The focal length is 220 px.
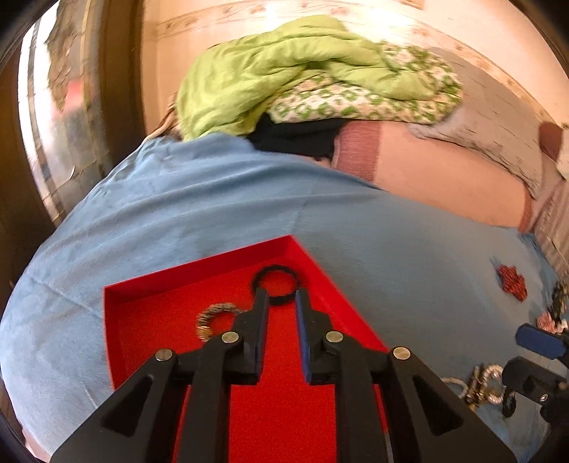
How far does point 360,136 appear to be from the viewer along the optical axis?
0.496m

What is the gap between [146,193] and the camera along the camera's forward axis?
0.352 meters

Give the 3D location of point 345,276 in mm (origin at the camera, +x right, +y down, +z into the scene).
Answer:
(84, 51, 281)

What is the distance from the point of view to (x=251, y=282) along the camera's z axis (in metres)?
0.244

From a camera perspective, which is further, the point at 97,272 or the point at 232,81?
the point at 232,81

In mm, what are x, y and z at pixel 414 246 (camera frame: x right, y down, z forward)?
(235, 16, 340)

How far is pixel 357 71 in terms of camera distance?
0.419m

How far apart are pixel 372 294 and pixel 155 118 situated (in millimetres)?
1132

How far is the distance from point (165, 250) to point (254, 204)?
0.539 feet

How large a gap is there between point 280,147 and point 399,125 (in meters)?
0.330

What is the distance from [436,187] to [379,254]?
13.83 inches

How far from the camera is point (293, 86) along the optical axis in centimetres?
49.3

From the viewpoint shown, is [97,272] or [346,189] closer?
[97,272]

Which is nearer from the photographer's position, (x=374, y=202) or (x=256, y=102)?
(x=374, y=202)

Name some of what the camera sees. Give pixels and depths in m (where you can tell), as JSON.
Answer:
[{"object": "red tray", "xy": [150, 291], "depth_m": 0.208}, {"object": "braided brown bracelet", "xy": [207, 317]}, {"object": "black ring bracelet", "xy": [276, 284]}, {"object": "blue cloth", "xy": [213, 199], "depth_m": 0.362}, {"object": "green quilt", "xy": [285, 71], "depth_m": 0.458}]

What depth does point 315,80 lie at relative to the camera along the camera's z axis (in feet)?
1.574

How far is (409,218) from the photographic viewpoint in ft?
1.350

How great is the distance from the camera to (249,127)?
532 mm
